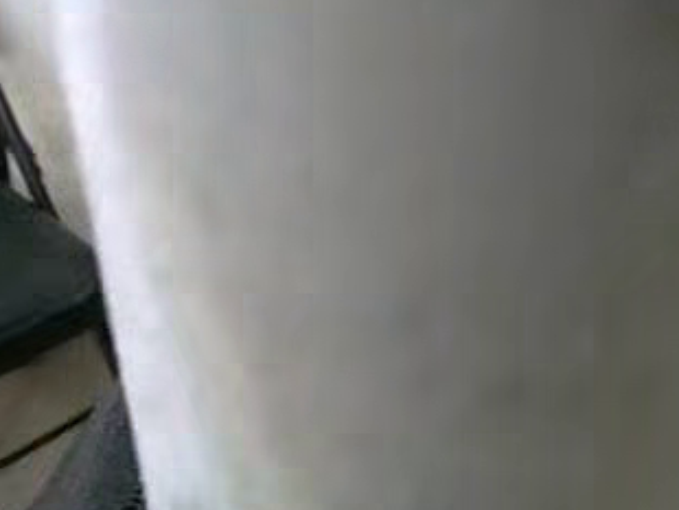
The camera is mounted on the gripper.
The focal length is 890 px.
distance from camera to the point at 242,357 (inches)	2.6
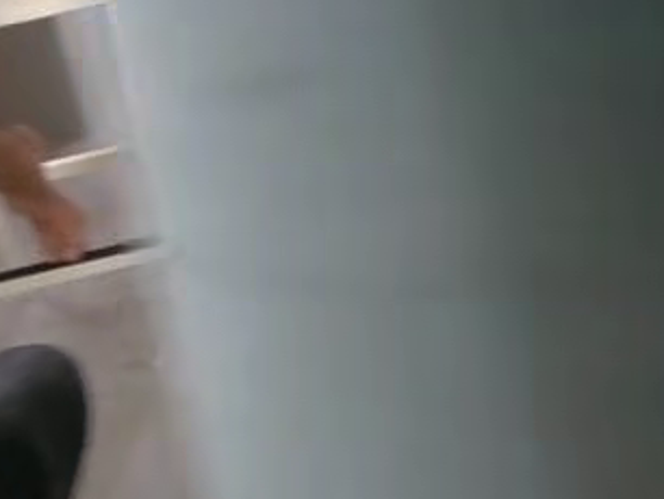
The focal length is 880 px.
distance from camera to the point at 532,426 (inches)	2.9
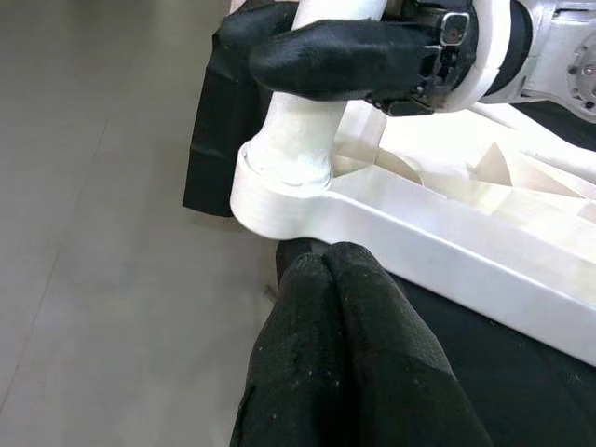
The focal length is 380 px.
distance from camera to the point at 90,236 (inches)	37.5
